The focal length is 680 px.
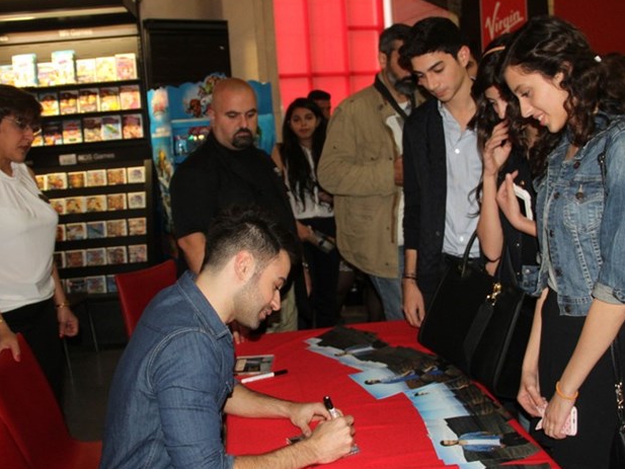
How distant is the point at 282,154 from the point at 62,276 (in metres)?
2.10

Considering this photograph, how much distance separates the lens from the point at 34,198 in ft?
8.85

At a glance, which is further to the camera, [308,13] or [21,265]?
[308,13]

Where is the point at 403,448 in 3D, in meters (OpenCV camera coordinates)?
(0.21, 0.49, 1.54)

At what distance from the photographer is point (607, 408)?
1597mm

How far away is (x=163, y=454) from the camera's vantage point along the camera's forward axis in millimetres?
1429

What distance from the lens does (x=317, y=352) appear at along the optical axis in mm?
2315

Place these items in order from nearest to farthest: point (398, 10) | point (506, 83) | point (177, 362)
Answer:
point (177, 362), point (506, 83), point (398, 10)

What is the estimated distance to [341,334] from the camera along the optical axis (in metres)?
2.45

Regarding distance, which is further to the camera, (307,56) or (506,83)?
(307,56)

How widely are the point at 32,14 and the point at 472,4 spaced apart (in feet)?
13.2

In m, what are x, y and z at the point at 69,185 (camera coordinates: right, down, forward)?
(-1.92, -0.38, 5.42)

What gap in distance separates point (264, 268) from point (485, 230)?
0.99 metres

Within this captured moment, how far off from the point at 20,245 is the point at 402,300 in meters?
1.57

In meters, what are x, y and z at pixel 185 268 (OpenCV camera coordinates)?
(-0.56, 0.15, 3.03)

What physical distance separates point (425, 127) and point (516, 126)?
70cm

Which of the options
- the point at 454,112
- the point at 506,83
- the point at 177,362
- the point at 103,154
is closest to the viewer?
the point at 177,362

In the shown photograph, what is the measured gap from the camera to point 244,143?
9.70 feet

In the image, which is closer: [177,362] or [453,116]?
[177,362]

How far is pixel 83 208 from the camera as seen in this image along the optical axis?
17.9 ft

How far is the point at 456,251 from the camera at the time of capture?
262 cm

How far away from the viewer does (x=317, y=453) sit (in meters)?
1.46

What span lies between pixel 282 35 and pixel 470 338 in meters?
8.24
